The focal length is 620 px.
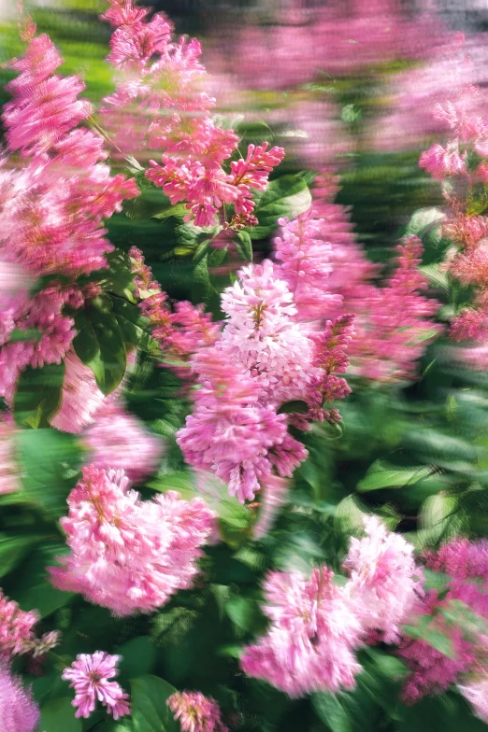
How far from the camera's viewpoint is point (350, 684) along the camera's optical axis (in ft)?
1.62

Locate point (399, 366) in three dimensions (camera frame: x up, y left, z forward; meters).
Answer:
(0.00, -0.11, 0.46)

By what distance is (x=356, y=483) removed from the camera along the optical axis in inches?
23.2

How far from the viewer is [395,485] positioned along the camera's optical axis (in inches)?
22.8

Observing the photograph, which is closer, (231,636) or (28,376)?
(28,376)

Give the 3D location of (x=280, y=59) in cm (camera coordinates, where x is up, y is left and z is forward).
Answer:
(19, -2, 39)

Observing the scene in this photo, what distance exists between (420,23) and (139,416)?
0.35 m

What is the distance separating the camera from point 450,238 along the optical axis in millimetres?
513

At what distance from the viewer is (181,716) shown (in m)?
0.57

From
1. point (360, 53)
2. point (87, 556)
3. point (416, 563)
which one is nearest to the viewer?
point (360, 53)

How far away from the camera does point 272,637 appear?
1.60ft

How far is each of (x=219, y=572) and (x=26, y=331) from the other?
0.28m

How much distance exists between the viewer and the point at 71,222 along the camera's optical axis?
41cm

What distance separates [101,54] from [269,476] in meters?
0.33

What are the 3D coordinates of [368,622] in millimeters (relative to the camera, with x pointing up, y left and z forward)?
(-209, -102, 508)

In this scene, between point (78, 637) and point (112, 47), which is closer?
point (112, 47)

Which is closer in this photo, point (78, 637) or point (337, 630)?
point (337, 630)

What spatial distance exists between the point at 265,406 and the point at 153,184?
8.0 inches

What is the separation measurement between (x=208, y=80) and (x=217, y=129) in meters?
0.04

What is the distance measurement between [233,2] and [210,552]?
1.47ft

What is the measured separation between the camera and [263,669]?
490 millimetres

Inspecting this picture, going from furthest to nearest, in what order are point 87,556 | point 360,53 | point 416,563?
point 416,563 > point 87,556 > point 360,53

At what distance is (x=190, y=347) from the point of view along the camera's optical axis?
0.46m
